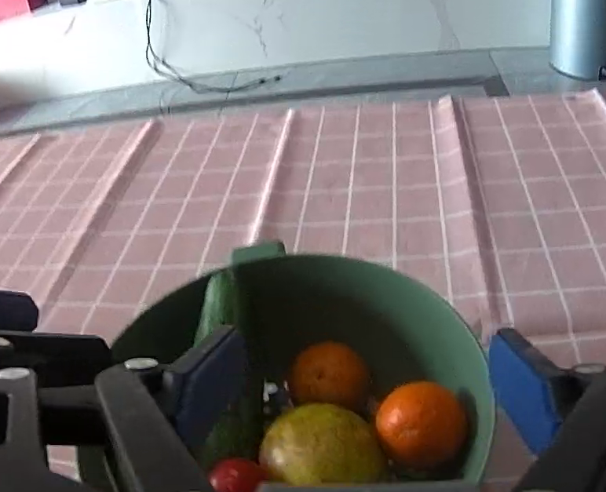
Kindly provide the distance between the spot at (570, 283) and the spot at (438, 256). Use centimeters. 9.9 centimeters
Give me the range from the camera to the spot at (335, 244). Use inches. 17.9 inches
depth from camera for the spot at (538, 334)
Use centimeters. 34.8 centimeters
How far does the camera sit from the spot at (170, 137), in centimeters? 63.8 centimeters
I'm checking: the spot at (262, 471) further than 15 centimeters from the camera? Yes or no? Yes
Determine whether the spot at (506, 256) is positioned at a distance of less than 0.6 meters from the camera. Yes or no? Yes
